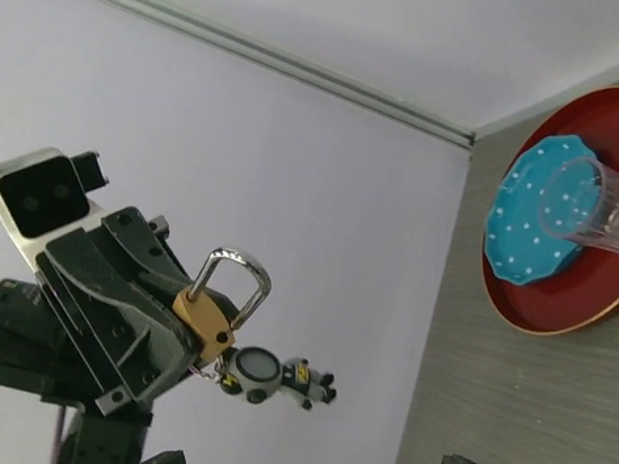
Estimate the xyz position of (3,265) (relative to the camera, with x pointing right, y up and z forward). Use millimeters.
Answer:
(-404, -44, 680)

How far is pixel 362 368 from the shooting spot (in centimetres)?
81.3

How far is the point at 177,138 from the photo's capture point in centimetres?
77.5

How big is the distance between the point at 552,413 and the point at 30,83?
78.0 centimetres

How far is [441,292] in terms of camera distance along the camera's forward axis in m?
0.77

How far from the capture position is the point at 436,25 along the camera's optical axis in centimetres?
66.9

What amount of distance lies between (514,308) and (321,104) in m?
0.44

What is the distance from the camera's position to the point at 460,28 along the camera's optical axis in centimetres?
66.0

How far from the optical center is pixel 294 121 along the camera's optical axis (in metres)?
0.83

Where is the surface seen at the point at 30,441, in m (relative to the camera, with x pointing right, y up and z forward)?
(-0.368, -0.276, 0.670)

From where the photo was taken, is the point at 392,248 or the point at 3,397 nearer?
the point at 3,397

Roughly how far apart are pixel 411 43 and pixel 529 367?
0.46m

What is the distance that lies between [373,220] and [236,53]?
339 millimetres

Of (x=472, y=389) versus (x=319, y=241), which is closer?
(x=472, y=389)

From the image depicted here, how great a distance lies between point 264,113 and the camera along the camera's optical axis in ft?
2.67

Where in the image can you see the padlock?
(209, 319)

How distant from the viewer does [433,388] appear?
0.73 metres
